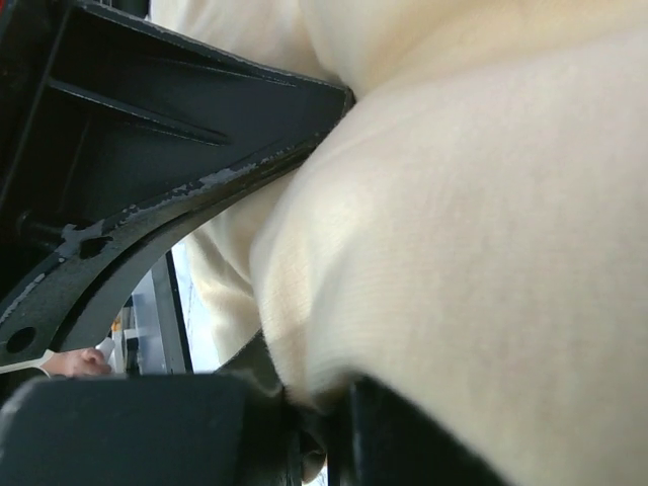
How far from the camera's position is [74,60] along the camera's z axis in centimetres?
10.8

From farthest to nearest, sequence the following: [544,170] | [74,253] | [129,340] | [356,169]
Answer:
[129,340]
[74,253]
[356,169]
[544,170]

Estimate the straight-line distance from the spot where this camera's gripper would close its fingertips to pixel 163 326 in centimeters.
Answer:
45.7

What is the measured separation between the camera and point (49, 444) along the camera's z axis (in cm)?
3.0

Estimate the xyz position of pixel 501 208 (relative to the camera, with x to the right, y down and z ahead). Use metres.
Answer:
(0.025, -0.005, 0.055)

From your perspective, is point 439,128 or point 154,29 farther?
point 154,29

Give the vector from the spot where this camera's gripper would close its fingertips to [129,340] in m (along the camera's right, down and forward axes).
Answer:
(-0.459, 0.210, 0.790)

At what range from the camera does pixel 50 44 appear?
0.338 feet

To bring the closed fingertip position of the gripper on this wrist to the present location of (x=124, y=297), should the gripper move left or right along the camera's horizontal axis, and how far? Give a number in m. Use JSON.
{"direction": "left", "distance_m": 0.068}

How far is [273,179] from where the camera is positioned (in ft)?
0.40

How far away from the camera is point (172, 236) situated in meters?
0.13

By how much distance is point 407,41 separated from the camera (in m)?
0.09

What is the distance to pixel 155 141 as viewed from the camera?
0.11 meters

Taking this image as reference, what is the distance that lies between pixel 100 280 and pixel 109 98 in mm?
55

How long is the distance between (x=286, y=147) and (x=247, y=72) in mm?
25

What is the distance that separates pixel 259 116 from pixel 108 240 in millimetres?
54

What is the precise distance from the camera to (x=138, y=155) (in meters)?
0.11

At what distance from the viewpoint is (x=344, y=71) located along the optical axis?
108 millimetres

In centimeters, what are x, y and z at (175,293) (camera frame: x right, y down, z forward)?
(-17.7, 5.9, 47.7)

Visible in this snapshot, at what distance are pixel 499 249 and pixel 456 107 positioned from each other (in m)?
0.03

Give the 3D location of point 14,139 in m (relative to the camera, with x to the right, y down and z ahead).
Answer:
(-0.079, -0.027, 0.101)

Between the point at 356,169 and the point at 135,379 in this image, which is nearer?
the point at 135,379

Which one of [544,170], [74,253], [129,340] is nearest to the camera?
[544,170]

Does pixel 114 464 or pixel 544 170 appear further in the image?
pixel 544 170

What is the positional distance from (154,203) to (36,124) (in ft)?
0.12

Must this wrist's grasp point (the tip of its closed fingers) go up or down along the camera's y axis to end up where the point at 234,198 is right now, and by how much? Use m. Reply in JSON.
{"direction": "up", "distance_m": 0.035}

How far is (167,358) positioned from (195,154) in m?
0.49
